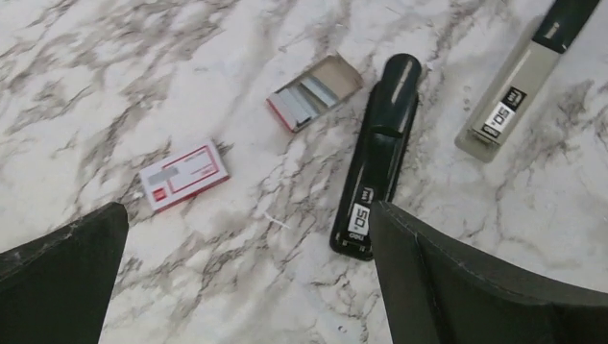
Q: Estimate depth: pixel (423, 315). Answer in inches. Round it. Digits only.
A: 4
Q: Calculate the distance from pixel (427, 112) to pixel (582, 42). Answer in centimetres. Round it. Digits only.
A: 15
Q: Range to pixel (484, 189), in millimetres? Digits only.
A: 340
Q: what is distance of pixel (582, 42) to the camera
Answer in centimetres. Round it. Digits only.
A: 38
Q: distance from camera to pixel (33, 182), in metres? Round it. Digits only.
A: 0.35
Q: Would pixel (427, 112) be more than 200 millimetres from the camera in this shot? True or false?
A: True
